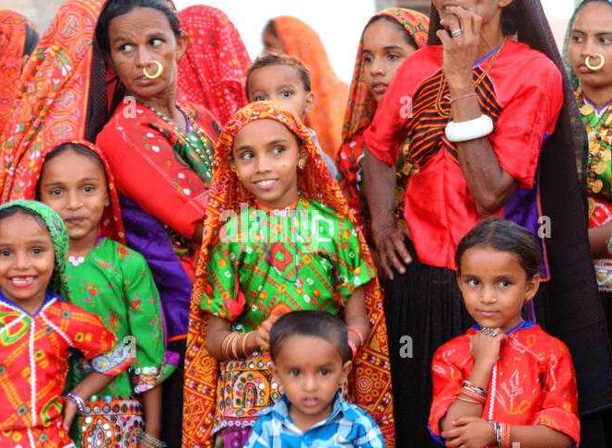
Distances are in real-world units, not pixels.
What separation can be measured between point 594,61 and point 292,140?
166 cm

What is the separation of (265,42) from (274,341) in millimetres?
3654

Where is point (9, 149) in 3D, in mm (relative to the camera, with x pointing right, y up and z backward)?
(-1079, 270, -4448)

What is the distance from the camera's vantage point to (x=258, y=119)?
3.93 metres

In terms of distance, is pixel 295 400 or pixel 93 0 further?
pixel 93 0

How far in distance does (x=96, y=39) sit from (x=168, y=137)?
1.70 feet

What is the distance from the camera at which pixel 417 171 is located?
13.4 ft

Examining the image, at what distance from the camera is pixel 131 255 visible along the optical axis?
4.17 meters

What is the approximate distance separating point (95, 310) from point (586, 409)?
161 centimetres

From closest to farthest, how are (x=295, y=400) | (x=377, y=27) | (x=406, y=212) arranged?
(x=295, y=400) → (x=406, y=212) → (x=377, y=27)

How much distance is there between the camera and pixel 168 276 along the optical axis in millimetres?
4265

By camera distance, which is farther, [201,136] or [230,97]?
[230,97]

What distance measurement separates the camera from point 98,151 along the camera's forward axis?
4.23 m

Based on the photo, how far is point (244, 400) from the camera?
3860 millimetres

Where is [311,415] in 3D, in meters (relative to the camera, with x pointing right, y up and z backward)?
(0.02, -0.56, -3.55)

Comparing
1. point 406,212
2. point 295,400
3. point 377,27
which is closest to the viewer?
point 295,400

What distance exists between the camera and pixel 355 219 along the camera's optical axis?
4.10m

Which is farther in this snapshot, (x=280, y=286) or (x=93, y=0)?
(x=93, y=0)

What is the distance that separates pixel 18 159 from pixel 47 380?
3.21ft

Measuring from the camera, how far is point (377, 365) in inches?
157

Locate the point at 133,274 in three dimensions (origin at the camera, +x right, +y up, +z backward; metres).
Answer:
(-0.58, -0.17, -4.13)

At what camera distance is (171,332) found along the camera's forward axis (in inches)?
167

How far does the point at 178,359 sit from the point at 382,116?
1083mm
